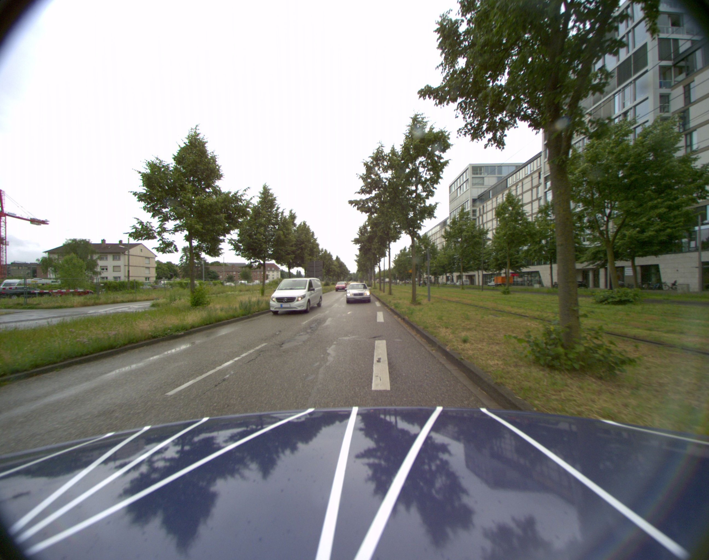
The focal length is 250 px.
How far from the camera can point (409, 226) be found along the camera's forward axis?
602 inches

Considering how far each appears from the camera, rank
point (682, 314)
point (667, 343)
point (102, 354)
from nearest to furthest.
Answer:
point (102, 354), point (667, 343), point (682, 314)

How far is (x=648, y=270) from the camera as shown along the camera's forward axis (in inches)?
1334

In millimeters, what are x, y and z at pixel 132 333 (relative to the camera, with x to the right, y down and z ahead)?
(-5788, 1318, 6461)

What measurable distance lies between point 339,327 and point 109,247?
3340 inches

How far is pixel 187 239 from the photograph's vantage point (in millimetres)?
15323

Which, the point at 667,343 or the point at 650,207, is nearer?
the point at 667,343

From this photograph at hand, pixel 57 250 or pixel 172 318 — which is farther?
pixel 57 250

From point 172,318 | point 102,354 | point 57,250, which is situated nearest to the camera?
point 102,354

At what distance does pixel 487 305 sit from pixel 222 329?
1453 cm

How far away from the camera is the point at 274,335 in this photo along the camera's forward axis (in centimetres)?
808

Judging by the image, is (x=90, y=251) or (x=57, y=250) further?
(x=57, y=250)

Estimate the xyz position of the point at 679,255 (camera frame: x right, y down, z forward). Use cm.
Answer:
(3935, -327, 3025)

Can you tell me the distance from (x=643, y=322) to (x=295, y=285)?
48.6ft

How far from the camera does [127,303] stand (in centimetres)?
1954

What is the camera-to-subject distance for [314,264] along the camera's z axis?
38.4 meters

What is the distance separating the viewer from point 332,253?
72386 mm

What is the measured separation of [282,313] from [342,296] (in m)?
15.3

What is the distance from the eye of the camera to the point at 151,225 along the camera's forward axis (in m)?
12.8

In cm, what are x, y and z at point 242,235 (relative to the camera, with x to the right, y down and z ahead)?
(-1027, -429, 2253)

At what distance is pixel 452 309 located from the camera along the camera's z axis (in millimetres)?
14030

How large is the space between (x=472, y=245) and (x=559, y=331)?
98.6 ft

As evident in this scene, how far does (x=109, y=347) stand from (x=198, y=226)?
7.60 meters
